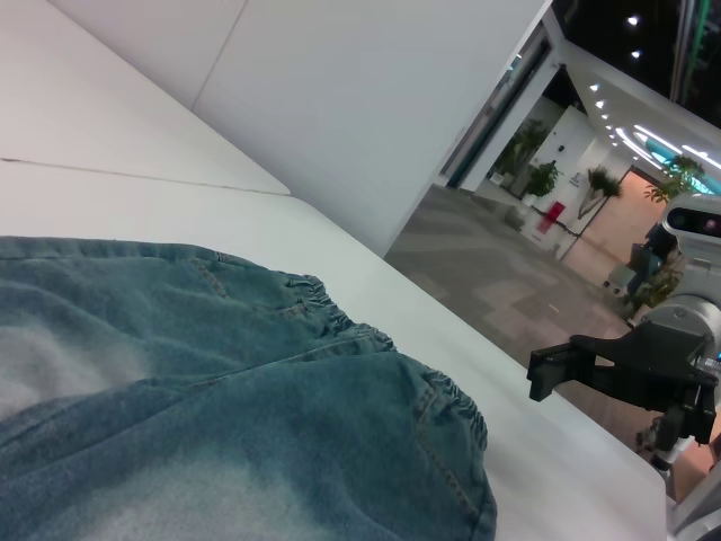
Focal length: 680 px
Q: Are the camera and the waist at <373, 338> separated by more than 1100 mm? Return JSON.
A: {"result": false}
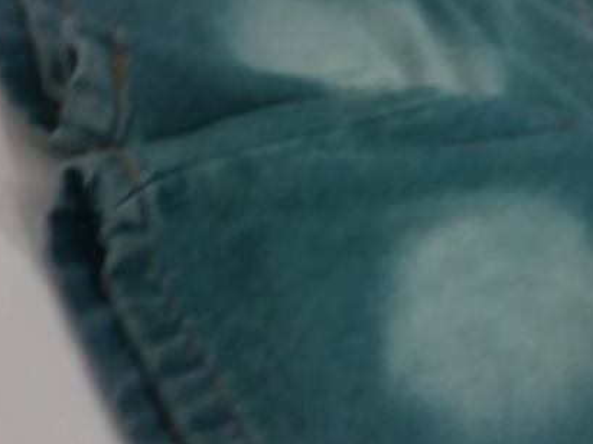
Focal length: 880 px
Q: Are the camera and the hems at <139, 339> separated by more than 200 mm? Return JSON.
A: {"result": true}
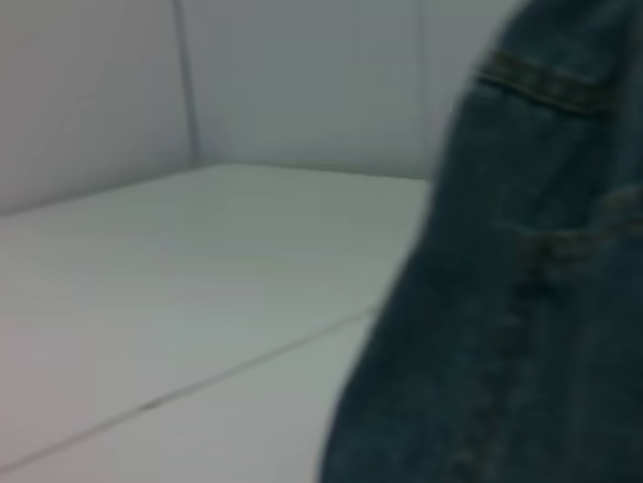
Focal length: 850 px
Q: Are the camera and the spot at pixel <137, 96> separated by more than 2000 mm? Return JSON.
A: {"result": false}
